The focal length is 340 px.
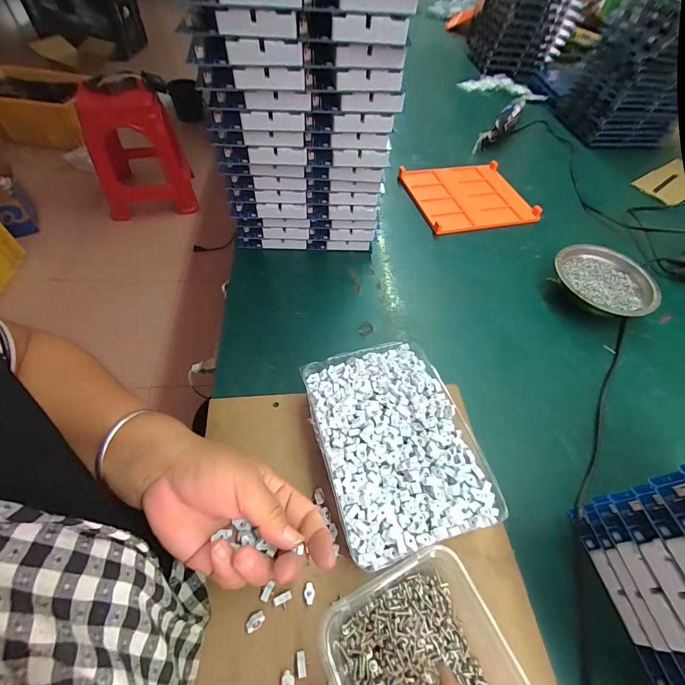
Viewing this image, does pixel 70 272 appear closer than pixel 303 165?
No

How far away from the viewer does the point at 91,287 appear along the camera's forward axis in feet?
5.344

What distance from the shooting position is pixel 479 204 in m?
0.582

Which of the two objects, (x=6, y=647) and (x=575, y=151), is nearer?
(x=6, y=647)

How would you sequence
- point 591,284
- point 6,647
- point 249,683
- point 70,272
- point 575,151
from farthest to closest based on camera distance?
1. point 70,272
2. point 575,151
3. point 591,284
4. point 249,683
5. point 6,647

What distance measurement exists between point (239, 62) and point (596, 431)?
50.0cm

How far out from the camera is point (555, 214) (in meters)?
0.583

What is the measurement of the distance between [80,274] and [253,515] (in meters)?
1.882

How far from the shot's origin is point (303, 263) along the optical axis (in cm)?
49.7

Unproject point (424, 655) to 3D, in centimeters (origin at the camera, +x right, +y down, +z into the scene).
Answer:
(5.7, 22.0, 24.1)

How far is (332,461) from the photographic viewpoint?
0.284 m

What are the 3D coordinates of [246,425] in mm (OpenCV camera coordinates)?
(-95, 83, 341)

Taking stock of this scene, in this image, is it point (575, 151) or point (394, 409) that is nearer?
point (394, 409)

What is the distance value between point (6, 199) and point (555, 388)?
2.109 m

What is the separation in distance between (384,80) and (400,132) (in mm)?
482

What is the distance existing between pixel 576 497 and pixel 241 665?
12.30 inches

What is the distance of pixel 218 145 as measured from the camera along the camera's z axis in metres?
0.376

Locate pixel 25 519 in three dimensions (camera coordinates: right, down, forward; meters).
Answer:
(-0.142, 0.079, 0.154)

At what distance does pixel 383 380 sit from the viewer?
33.2cm

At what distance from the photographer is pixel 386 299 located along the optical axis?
17.74 inches

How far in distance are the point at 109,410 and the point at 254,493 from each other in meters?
0.133

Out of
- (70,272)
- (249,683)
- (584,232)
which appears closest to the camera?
(249,683)

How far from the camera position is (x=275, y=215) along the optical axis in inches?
17.47
